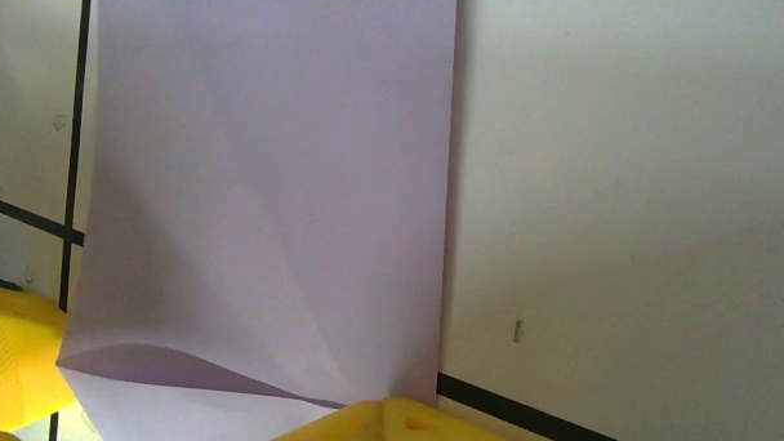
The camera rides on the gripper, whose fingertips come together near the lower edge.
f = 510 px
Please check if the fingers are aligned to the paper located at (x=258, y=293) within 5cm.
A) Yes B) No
A) Yes
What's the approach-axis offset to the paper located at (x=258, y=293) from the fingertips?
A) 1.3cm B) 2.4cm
B) 2.4cm
